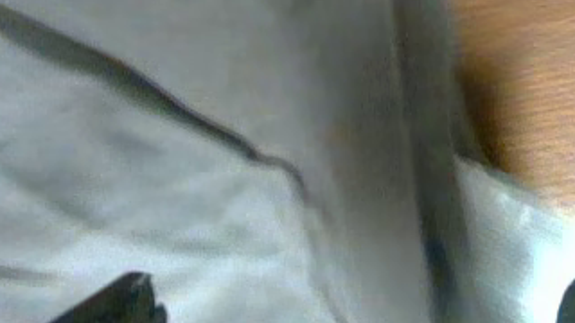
[INFO] the grey cloth at (119,33) offset from gripper (L/R): Left: 0.071 m
[INFO] Tool tip up/down in camera frame to the grey cloth at (119,33): Up
[INFO] depth to the grey cloth at (119,33): 0.174 m
